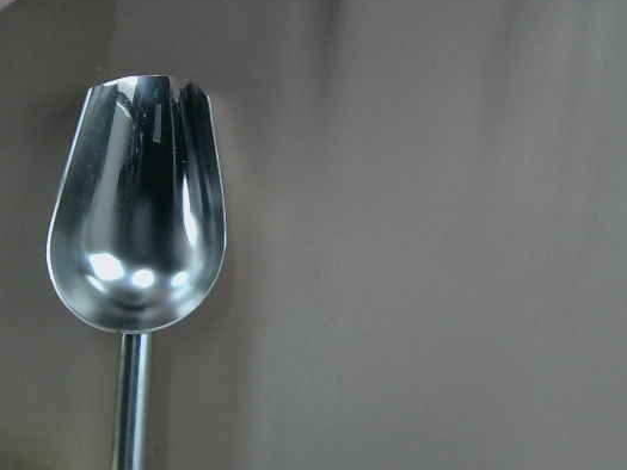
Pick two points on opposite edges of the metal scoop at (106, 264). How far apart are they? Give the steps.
Real span: about 8.9 cm
Opposite edges: (47, 249), (210, 290)
Span in pixels = sqrt((210 - 47)^2 + (290 - 249)^2) = 168 px
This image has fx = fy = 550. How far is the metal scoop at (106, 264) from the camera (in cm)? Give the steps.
Depth = focal length * real span / span in pixels = 550 * 8.9 / 168 = 29.1 cm
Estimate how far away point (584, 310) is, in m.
0.349
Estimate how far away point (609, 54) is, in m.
0.335
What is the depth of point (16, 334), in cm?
33.7
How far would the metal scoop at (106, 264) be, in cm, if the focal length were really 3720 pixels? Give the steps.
Depth = focal length * real span / span in pixels = 3720 * 8.9 / 168 = 197.1 cm
